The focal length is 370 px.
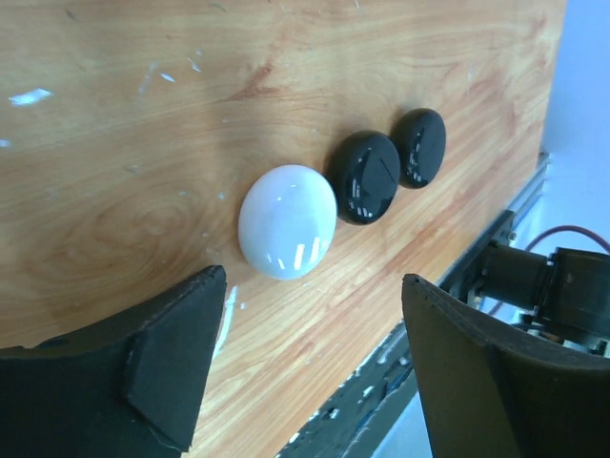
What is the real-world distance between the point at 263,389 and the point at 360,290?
8.9 cm

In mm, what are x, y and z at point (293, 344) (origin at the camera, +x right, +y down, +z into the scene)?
(-10, 62, 204)

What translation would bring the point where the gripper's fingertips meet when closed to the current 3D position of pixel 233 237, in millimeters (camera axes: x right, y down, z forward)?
(-31, -17, 4)

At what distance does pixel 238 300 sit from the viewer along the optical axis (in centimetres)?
16.5

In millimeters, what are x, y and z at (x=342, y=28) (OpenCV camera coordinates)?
(15, -94, 170)

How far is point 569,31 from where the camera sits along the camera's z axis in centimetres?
53.6

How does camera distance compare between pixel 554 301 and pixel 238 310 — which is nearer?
pixel 238 310

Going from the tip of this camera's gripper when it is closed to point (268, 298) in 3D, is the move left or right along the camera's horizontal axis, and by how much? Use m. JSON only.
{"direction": "left", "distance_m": 0.020}

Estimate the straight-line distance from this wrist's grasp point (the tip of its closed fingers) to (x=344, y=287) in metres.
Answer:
0.084

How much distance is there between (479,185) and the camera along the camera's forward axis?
14.83 inches

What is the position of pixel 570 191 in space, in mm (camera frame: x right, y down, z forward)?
(440, -70, 625)

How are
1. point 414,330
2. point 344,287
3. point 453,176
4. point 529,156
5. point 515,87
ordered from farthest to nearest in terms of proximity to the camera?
1. point 529,156
2. point 515,87
3. point 453,176
4. point 344,287
5. point 414,330

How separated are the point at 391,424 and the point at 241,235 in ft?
0.939

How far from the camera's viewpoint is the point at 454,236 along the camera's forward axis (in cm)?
35.5

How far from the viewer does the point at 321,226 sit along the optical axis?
0.162 metres

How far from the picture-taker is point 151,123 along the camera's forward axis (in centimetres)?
11.7

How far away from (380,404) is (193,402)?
0.236m

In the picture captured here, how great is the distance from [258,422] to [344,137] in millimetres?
157

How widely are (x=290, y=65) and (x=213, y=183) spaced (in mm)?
59

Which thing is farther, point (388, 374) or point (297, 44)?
point (388, 374)

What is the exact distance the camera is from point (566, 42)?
21.36 inches

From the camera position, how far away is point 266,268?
0.501 feet

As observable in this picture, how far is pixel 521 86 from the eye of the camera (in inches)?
15.67

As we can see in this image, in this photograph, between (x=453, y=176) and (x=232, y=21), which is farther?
(x=453, y=176)

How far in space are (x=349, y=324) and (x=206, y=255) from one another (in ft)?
0.430

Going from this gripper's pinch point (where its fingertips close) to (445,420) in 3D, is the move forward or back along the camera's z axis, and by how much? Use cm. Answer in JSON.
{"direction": "back", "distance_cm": 5.4}

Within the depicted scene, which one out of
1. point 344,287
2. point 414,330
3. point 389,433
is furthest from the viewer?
point 389,433
